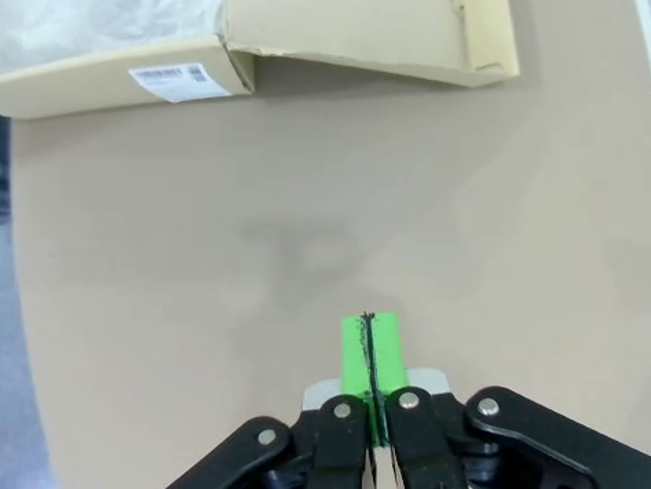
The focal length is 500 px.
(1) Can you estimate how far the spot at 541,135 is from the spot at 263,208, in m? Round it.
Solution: about 0.24m
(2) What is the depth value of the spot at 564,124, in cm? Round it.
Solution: about 38cm
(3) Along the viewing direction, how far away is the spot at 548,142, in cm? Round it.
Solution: about 38cm
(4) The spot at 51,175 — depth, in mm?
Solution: about 386mm
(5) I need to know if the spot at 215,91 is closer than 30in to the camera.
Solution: yes
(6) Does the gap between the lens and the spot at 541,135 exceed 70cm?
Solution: no
